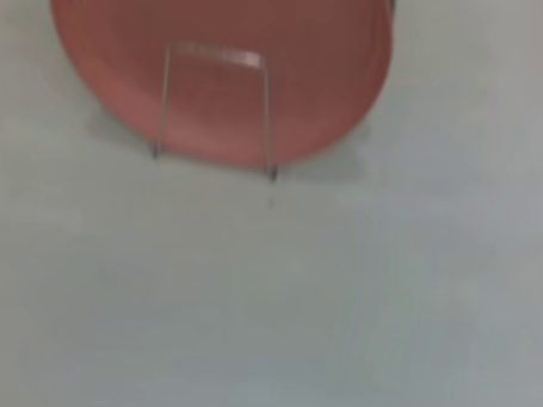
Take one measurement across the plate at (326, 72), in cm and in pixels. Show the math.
True size: about 19.1 cm
Opposite edges: (90, 90), (381, 90)
Size in pixels = 381 - 90 = 291 px
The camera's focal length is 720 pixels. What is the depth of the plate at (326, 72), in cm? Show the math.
Depth = focal length * true size / size in pixels = 720 * 19.1 / 291 = 47.3 cm
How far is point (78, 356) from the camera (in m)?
0.441
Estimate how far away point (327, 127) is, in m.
0.493
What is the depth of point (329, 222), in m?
0.497
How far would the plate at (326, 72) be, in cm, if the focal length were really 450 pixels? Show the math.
Depth = focal length * true size / size in pixels = 450 * 19.1 / 291 = 29.5 cm
